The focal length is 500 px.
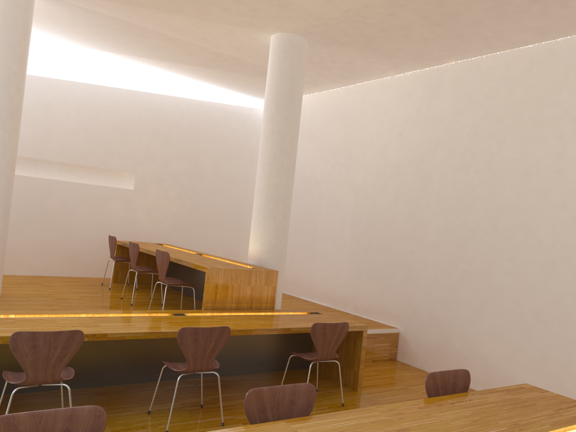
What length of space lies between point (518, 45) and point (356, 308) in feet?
11.8

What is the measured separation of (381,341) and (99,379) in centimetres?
312

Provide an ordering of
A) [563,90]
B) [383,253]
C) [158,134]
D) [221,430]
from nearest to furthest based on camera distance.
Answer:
[221,430]
[563,90]
[383,253]
[158,134]

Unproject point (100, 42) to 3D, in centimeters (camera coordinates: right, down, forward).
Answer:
(-248, -230, 660)

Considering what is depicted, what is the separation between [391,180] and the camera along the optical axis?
6.25 m

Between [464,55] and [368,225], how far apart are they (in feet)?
7.65

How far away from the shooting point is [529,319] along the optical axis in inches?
181

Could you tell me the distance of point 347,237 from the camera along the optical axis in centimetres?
684

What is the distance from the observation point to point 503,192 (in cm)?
495

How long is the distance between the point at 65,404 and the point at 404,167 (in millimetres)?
4381

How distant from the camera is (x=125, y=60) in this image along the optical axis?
23.8 feet

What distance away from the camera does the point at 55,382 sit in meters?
2.92

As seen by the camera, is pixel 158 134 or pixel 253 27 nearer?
pixel 253 27

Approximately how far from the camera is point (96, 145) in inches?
293

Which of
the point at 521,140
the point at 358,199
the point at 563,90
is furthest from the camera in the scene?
the point at 358,199

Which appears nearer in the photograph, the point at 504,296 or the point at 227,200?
the point at 504,296

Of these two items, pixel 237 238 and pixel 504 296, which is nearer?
pixel 504 296

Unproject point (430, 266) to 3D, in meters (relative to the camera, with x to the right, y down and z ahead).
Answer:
(1.60, 0.57, 5.61)

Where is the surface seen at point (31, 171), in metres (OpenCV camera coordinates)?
(-3.69, -0.63, 7.16)

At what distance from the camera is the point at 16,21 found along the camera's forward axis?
5.15 m

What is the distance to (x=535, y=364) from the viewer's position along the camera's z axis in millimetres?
4514

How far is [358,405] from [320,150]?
4.27 m

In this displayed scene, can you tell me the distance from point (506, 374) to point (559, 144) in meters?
2.20
